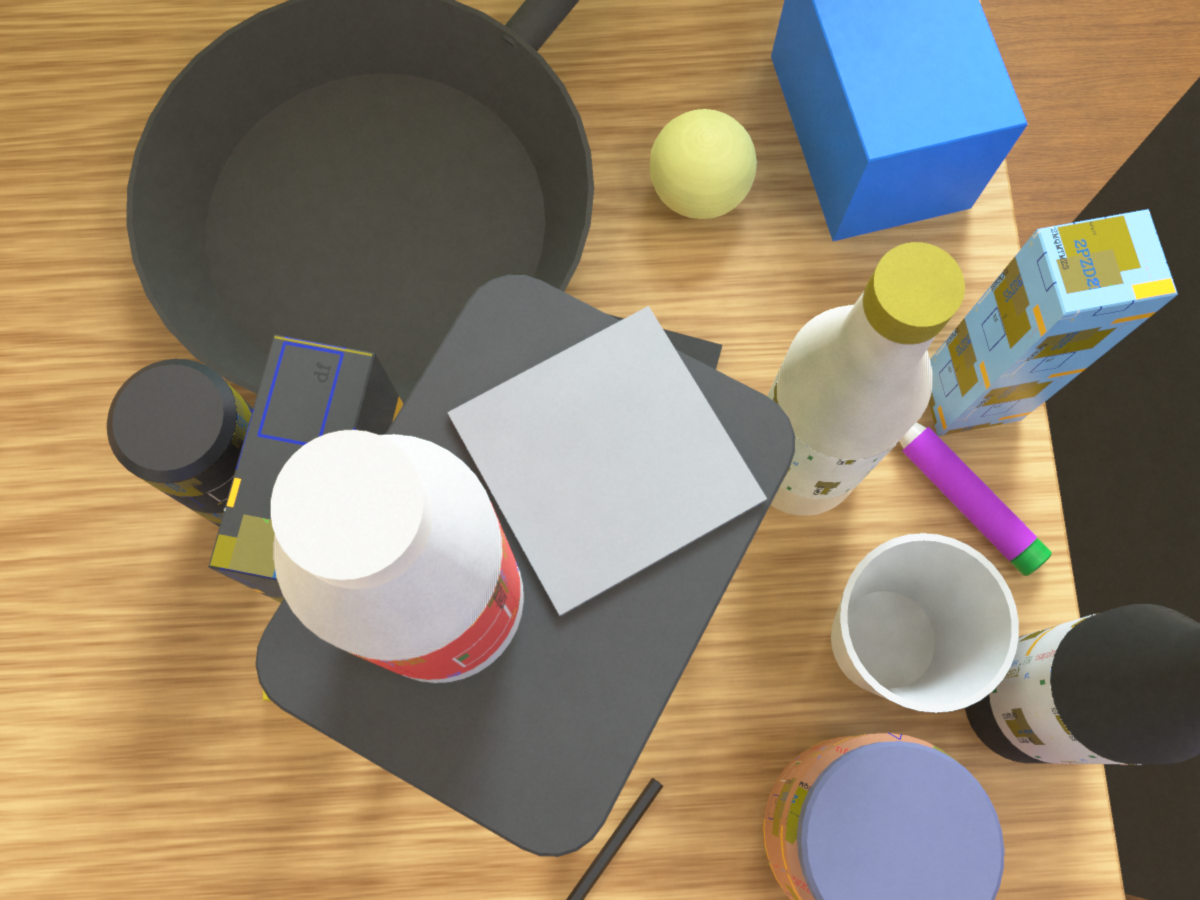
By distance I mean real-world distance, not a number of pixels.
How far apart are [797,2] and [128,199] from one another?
0.36 m

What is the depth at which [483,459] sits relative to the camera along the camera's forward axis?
37.0 centimetres

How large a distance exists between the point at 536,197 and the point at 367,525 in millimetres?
441

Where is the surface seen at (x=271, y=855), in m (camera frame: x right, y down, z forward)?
(-0.157, 0.194, 0.556)

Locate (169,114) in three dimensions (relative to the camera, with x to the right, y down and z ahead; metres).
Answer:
(-0.227, -0.177, 0.614)

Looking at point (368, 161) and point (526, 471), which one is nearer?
point (526, 471)

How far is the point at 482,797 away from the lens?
346 mm

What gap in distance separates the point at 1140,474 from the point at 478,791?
3.453ft

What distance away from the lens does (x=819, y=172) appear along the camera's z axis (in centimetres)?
63.0

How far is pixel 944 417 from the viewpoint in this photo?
1.948 ft

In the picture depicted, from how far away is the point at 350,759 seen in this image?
568 mm

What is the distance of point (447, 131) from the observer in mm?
651

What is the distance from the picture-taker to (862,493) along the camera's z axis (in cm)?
60.2

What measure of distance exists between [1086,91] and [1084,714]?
4.474 ft

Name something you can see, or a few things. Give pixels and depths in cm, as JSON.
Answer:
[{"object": "ball", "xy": [703, 164], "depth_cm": 59.1}, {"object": "bottle", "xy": [395, 555], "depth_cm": 22.6}]

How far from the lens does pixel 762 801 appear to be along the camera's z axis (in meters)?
0.56

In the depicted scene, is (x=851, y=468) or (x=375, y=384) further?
(x=851, y=468)

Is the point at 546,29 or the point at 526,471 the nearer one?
the point at 526,471
